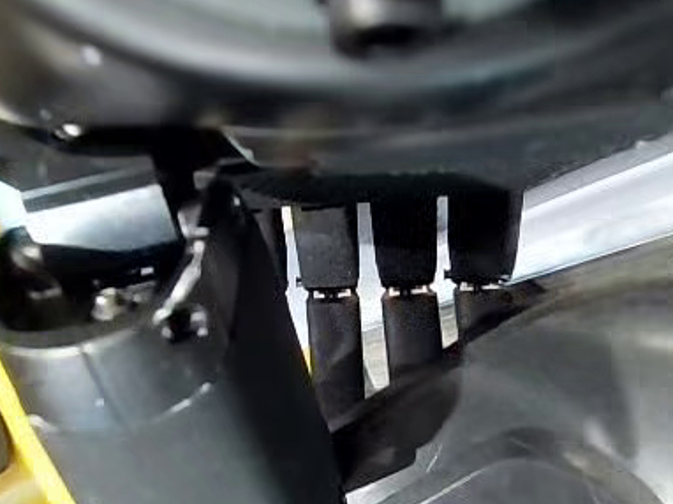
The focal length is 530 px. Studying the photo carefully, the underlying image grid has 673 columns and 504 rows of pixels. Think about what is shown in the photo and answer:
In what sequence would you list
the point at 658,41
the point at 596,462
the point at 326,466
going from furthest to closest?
the point at 596,462
the point at 326,466
the point at 658,41

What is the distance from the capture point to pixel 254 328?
6.7 cm

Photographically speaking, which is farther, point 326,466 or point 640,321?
point 640,321

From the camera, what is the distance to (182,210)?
0.216 feet

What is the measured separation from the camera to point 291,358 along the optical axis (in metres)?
0.07

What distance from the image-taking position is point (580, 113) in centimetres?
6.5

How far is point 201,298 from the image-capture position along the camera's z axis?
2.41 inches

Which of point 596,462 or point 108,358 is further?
point 596,462

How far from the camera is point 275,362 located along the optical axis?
2.78 inches

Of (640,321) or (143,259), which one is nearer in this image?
(143,259)

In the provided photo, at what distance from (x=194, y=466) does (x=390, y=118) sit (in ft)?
0.16

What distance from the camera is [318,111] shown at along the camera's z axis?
63 millimetres

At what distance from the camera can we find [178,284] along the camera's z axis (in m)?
0.06

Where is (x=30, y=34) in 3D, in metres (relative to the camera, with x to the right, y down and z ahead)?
(-0.032, -0.022, 0.058)

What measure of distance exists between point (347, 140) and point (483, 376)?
7.1cm

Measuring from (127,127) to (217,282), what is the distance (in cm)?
2.0

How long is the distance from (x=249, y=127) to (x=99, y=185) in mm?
19

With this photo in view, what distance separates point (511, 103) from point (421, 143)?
0.01 meters

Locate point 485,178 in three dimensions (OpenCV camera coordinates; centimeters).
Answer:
(2.3, -1.1, 8.5)

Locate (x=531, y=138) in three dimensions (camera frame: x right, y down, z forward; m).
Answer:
(0.024, -0.014, 0.069)

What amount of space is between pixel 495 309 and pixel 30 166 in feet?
0.34

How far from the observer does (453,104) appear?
0.208ft

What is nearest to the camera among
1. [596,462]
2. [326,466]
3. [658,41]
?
[658,41]
